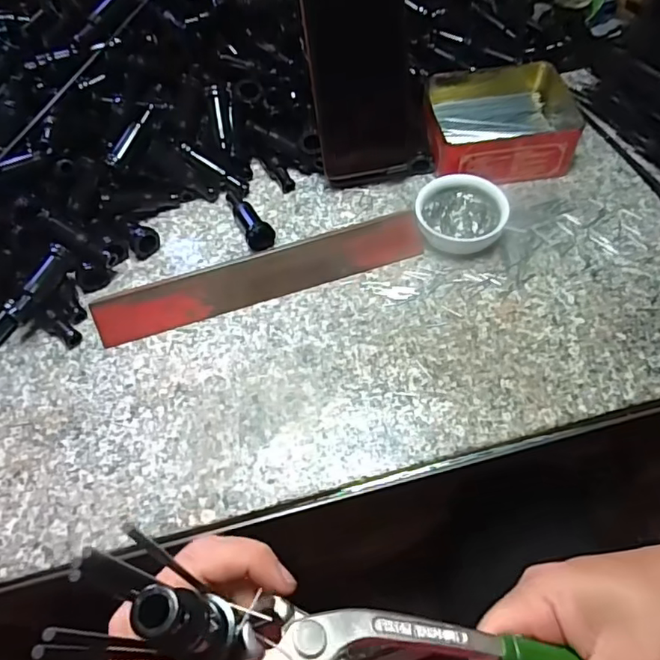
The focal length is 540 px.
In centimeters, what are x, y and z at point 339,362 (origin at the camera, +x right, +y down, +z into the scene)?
(0.7, 2.4, 39.4)

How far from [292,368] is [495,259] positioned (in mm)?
186

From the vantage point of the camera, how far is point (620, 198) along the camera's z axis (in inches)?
18.30

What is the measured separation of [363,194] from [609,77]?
0.281 metres

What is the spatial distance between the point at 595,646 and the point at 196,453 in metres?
0.249

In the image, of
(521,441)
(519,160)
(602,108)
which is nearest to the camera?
(521,441)

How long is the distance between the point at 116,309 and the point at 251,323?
0.335 ft

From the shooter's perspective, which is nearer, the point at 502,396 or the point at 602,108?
the point at 502,396

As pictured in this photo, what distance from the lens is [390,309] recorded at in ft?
1.369

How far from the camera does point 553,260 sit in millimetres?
432

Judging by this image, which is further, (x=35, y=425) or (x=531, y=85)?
(x=531, y=85)

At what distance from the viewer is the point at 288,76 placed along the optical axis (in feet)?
1.571

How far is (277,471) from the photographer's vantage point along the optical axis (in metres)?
0.353

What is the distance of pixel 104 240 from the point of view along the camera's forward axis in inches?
17.34

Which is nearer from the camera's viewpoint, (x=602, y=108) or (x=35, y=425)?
(x=35, y=425)

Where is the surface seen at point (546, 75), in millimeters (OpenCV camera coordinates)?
(199, -233, 498)

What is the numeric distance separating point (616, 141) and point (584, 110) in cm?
4.9

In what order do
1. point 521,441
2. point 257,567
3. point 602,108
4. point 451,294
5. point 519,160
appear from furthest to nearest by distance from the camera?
point 602,108 > point 519,160 > point 451,294 > point 521,441 > point 257,567

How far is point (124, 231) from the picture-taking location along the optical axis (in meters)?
0.456

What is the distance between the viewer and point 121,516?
0.345 metres

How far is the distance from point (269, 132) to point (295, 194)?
0.192ft

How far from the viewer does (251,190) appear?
1.626 ft

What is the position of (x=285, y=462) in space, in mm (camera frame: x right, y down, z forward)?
(-29, 87, 356)
